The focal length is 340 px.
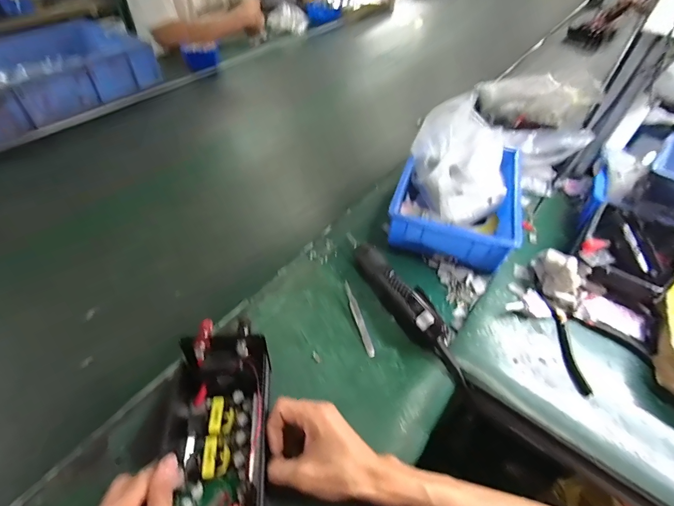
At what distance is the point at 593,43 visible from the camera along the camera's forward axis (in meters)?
1.290

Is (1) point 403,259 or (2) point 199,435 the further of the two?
(1) point 403,259

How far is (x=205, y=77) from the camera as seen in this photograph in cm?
116.4

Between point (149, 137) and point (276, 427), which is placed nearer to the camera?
point (276, 427)

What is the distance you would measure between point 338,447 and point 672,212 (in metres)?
0.624

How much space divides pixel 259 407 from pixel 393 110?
1919 millimetres

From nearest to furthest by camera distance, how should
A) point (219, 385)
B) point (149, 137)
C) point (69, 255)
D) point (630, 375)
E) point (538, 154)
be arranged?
point (219, 385)
point (630, 375)
point (538, 154)
point (69, 255)
point (149, 137)

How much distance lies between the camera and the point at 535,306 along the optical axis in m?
0.525

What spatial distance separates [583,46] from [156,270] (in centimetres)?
179.7

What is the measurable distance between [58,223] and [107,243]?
5.28 inches

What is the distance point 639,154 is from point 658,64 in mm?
242

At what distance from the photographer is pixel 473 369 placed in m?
0.495

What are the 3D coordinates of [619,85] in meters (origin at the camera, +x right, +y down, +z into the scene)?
(0.490, -0.290, 0.605)

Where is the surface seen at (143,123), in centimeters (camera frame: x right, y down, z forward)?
(-63.1, -42.1, 108.6)

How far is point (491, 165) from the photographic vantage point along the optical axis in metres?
0.632

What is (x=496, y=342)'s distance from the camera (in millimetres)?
487

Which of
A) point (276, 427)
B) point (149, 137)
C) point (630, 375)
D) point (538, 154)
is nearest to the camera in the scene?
point (276, 427)

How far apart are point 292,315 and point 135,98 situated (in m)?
0.943

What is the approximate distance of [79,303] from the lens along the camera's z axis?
0.912 m

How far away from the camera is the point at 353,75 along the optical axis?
72.67 inches

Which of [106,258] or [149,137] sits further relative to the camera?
[149,137]

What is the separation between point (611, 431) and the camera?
41.6cm

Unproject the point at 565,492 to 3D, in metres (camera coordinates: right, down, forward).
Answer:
(0.516, 0.542, 0.801)
